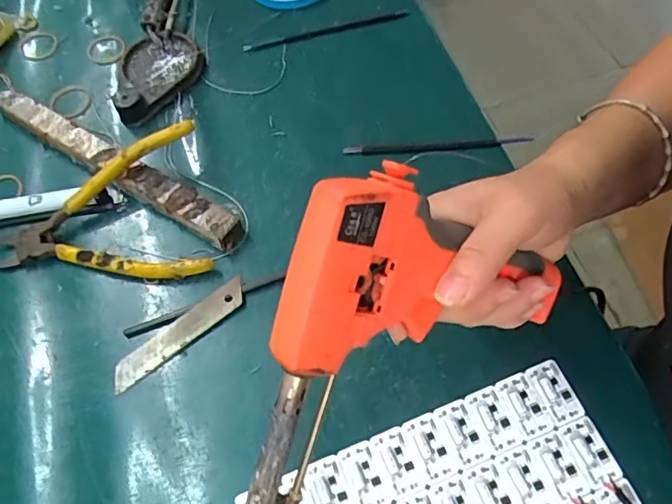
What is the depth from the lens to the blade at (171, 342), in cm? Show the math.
Edge pixels: (114, 383), (241, 287)
True size across the line of sight ≈ 9.9 cm
Apparent size = sqrt((241 - 114)^2 + (383 - 287)^2) = 159 px
Focal length ≈ 560 px
Distance = focal length * true size / apparent size = 560 * 9.9 / 159 = 34.9 cm
